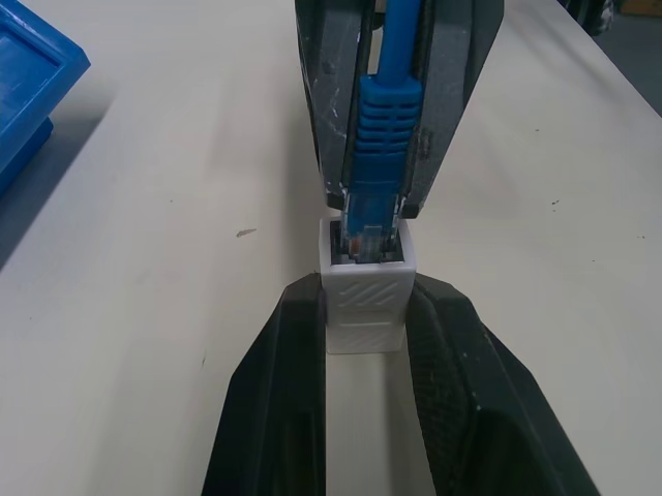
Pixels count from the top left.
Q: Find the white coupler. Give the pixel, then the depth in cm.
A: 364,293, 8.8cm
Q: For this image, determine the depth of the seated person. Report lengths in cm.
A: seated person not found
